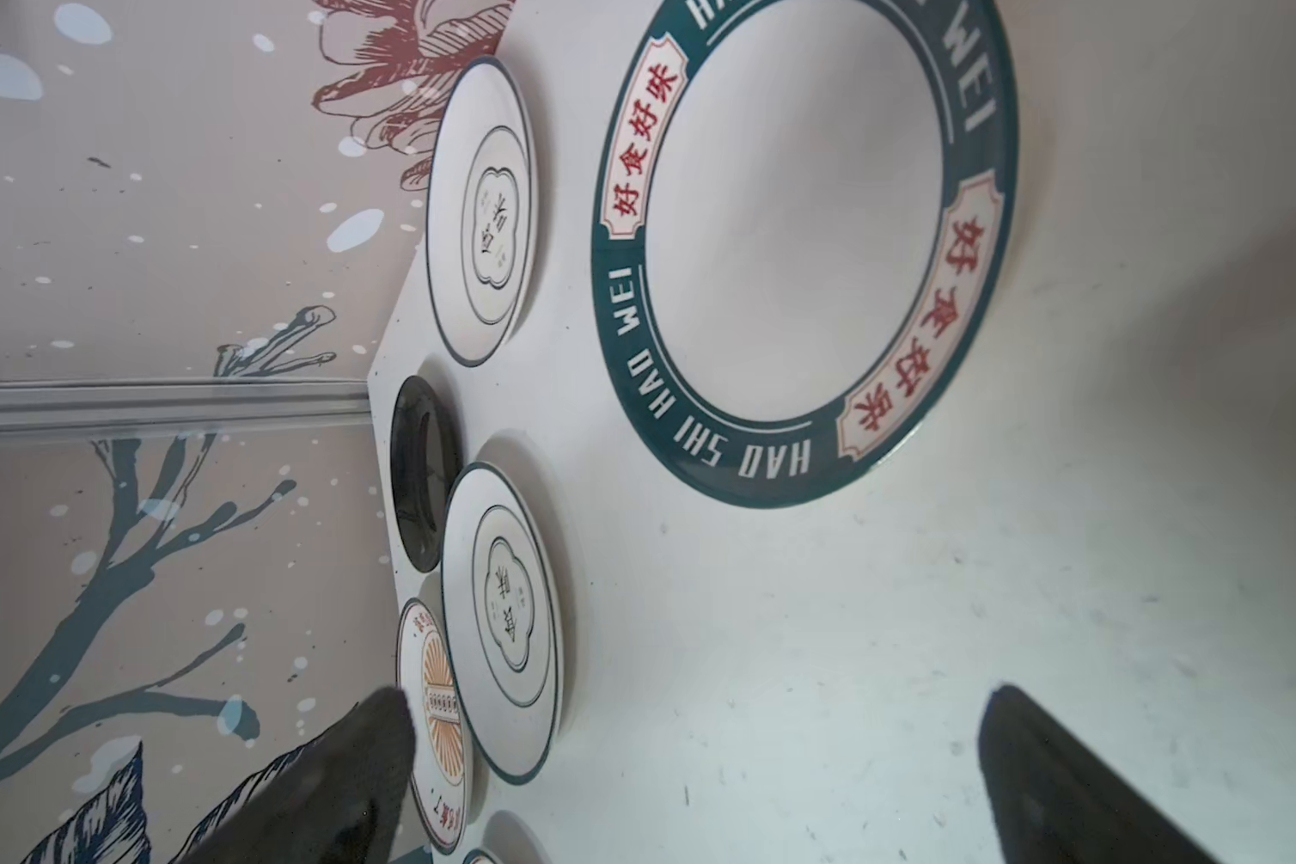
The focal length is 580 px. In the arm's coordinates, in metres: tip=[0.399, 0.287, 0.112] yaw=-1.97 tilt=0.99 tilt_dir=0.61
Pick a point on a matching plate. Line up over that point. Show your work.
Matching plate: at (805, 188)
Going straight down, the gripper lands at: (974, 584)
Gap right in the picture ≈ -0.052 m
Gap up in the picture ≈ 0.110 m
Picture right, in the arm's axes = (cos(yaw), sin(yaw)) = (cos(-1.97), sin(-1.97)) = (-0.389, -0.921)
Picture up, in the arm's axes = (-sin(yaw), cos(yaw)) = (0.921, -0.389)
Move = gap right × picture right + gap up × picture up = -0.052 × (-0.389, -0.921) + 0.110 × (0.921, -0.389) = (0.122, 0.005) m
New position = tip + move = (0.399, 0.287) + (0.122, 0.005) = (0.521, 0.292) m
Distance to move = √(0.122² + 0.005²) = 0.122 m
Lined up before moving (within 0.02 m)? 0.122 ≥ 0.02, so no
